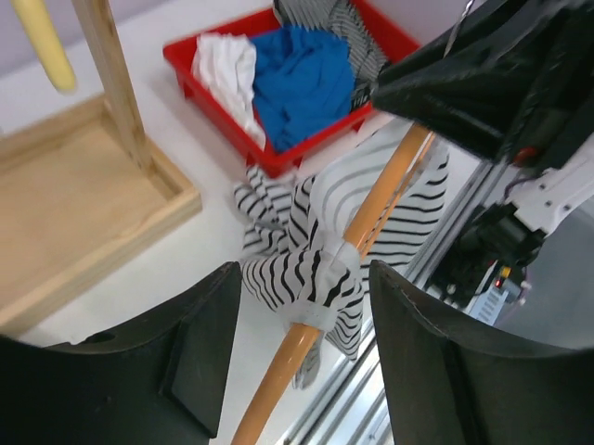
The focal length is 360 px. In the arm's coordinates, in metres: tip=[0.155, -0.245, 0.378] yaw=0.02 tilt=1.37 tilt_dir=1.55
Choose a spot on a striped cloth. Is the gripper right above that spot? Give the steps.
Striped cloth: at (300, 268)
Going straight down, the gripper lands at: (291, 295)
Error right in the picture ≈ 0.004 m
Error up in the picture ≈ 0.014 m
Picture right, in the arm's axes = (cos(yaw), sin(yaw)) = (cos(0.02), sin(0.02)) = (1.000, 0.020)
Picture up, in the arm's axes = (-sin(yaw), cos(yaw)) = (-0.020, 1.000)
Move = error right · picture right + error up · picture up = 0.004 · (1.000, 0.020) + 0.014 · (-0.020, 1.000) = (0.004, 0.014) m
Target = tip + move = (0.155, -0.245) + (0.004, 0.014) = (0.159, -0.231) m
Length of the move = √(0.004² + 0.014²) = 0.015 m
Lined up (within 0.02 m)? 0.015 < 0.02, so yes
